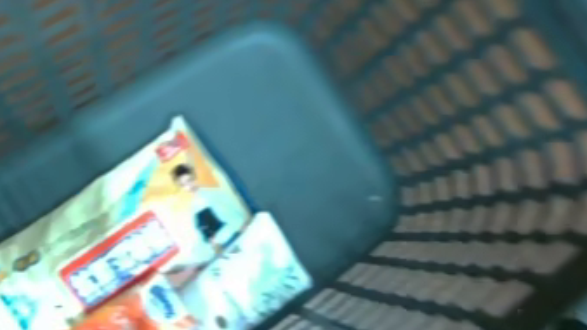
please estimate depth for the point at x=316, y=117
I need it in millimetres. Answer: ~517 mm.
Of the two, the point at x=551, y=23 and the point at x=270, y=204, which one is farther back? Answer: The point at x=270, y=204.
What's the camera's distance to the point at x=495, y=296 (millimetres)? Answer: ~311 mm.
